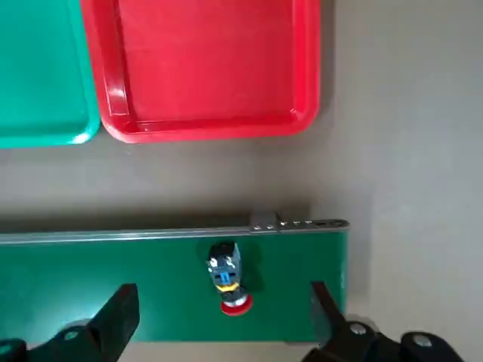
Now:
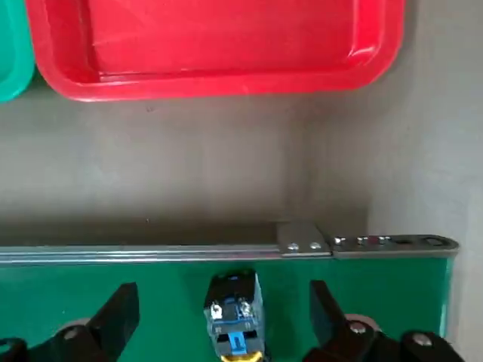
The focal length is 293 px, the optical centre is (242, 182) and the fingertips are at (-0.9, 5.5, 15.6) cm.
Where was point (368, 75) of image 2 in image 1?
[300, 128]
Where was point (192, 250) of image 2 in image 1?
[200, 230]
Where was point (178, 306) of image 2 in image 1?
[192, 262]
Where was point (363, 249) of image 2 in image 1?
[296, 228]
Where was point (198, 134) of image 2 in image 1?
[201, 161]
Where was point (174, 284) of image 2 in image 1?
[190, 251]
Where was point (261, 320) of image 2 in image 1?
[238, 267]
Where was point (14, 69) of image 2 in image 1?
[88, 124]
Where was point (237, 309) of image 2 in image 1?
[224, 261]
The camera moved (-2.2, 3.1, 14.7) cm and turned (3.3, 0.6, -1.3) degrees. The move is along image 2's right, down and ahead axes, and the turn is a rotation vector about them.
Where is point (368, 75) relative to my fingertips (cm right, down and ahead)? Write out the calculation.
Match in image 1: (300, 128)
Lens distortion: small
Corrected for the turn = (300, 128) rotated by (-3.3, -0.6, 1.3) degrees = (297, 147)
Shift in y = 147 - 75 = 72 px
Pixels from centre = 147 - 182 = -35 px
Depth = (focal length * move down - pixels from centre * move ahead) / shift = (293 * 3.1 - (-35) * 14.7) / 72 = (908.3 - (-514.5)) / 72 = 1422.8 / 72 = 19.8 cm
Right of the camera = (x - centre x) * depth / focal length = (368 - 242) * 19.8 / 293 = 8.5 cm
Down from the camera = (y - centre y) * depth / focal length = (75 - 182) * 19.8 / 293 = -7.2 cm
Offset = (right, down, depth) - fingertips = (8.5, -7.2, 19.8) - (-0.9, 5.5, 15.6) = (9.4, -12.7, 4.2) cm
Between the fingers? no
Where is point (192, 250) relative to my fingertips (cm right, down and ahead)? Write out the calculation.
Match in image 1: (200, 230)
Lens distortion: small
Corrected for the turn = (200, 230) rotated by (-3.3, -0.6, 1.3) degrees = (195, 247)
Shift in x = 195 - 192 = 3 px, too small to triangulate
Estimated depth: about 20.9 cm
Right of the camera = (x - centre x) * depth / focal length = (192 - 242) * 20.9 / 293 = -3.6 cm
Down from the camera = (y - centre y) * depth / focal length = (250 - 182) * 20.9 / 293 = 4.9 cm
Offset = (right, down, depth) - fingertips = (-3.6, 4.9, 20.9) - (-0.9, 5.5, 15.6) = (-2.7, -0.6, 5.3) cm
Between the fingers? no
